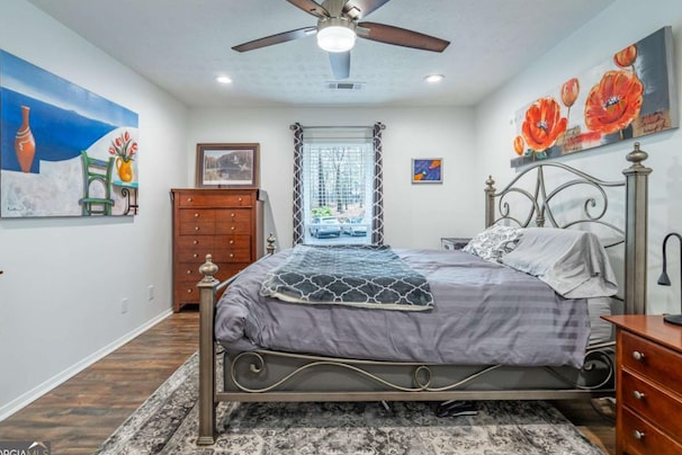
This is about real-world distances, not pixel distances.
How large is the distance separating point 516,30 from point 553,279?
1861 millimetres

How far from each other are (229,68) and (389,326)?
2741 mm

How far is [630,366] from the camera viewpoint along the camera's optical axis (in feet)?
4.91

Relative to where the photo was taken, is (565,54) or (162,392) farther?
(565,54)

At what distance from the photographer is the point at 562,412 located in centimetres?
201

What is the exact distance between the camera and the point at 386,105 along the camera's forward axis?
4284 millimetres

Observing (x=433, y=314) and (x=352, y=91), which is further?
(x=352, y=91)

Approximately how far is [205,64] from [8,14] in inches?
51.6

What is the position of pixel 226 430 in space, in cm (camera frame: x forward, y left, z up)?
(182, 61, -107)

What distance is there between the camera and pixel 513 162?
3.39 m

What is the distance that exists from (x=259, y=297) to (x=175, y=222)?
2.69 metres

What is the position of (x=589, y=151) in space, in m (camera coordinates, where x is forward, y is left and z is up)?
(2.42, -1.74, 0.53)

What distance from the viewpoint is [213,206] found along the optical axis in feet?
12.8

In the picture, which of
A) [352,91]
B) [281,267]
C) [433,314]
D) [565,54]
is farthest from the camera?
[352,91]

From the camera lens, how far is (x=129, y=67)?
3138mm

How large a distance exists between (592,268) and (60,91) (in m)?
3.56

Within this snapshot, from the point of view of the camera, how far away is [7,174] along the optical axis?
2.00 metres

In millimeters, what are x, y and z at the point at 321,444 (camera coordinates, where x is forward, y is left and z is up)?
(1726, 99, -1083)

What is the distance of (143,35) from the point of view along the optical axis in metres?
2.57

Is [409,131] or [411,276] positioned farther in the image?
[409,131]

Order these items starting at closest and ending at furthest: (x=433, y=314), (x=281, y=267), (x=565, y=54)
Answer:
(x=433, y=314)
(x=281, y=267)
(x=565, y=54)

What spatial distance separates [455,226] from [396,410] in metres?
2.90

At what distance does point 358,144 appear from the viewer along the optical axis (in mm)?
4426
